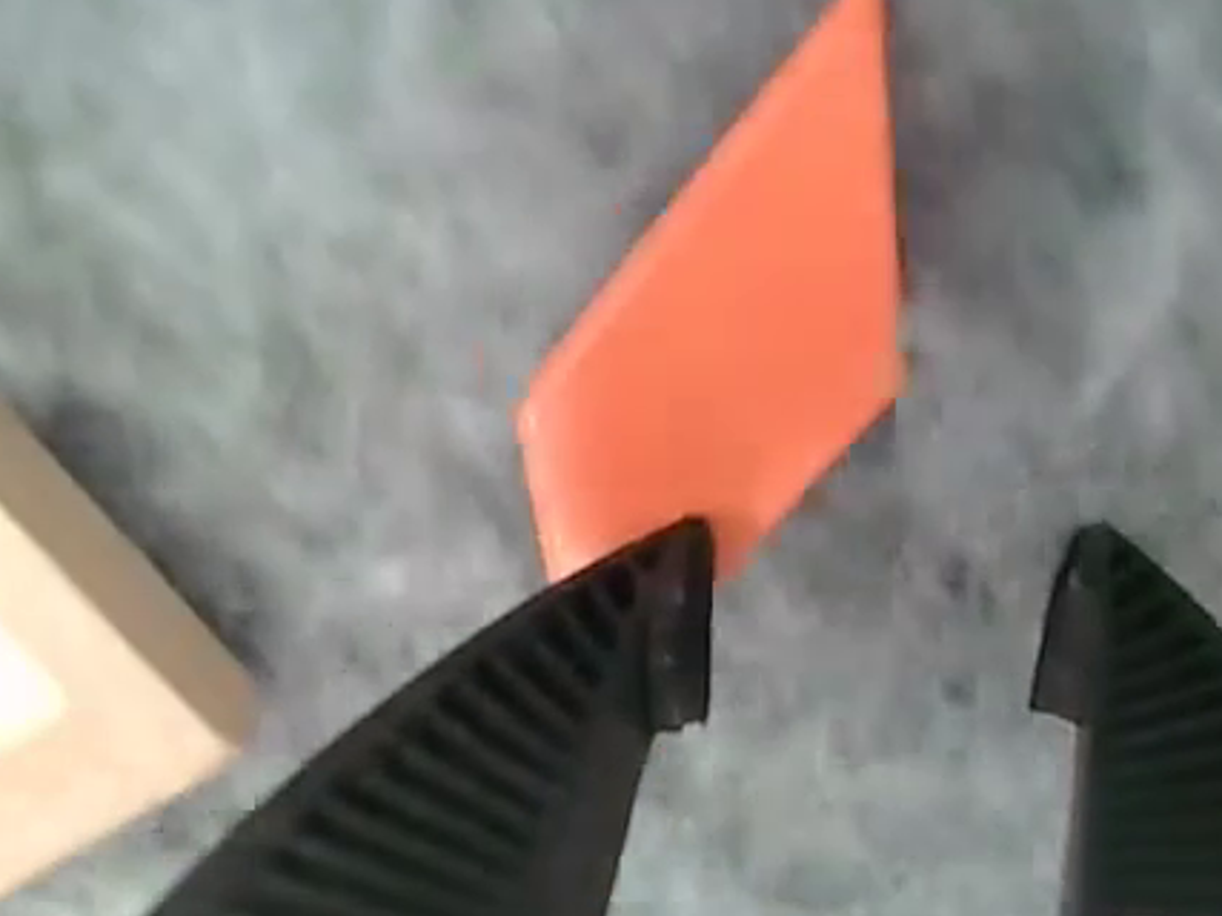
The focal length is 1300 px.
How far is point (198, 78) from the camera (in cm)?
11.3
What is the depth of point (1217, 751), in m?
0.094
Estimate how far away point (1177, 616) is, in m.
0.109
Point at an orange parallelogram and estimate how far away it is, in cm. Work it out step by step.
Position in the image: (731, 359)
Endpoints: (651, 229), (877, 414)
Apparent size = √((877 - 651)² + (414 - 229)²) = 292 px
True size ≈ 2.6 cm
Depth = focal length · true size / apparent size = 1300 · 2.6 / 292 = 11.6 cm
